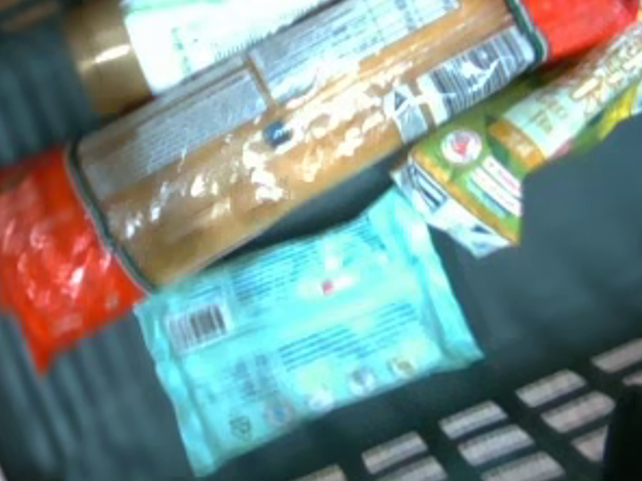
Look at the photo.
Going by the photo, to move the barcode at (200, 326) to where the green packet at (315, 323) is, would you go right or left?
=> right
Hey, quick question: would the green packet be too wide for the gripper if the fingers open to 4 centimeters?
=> yes
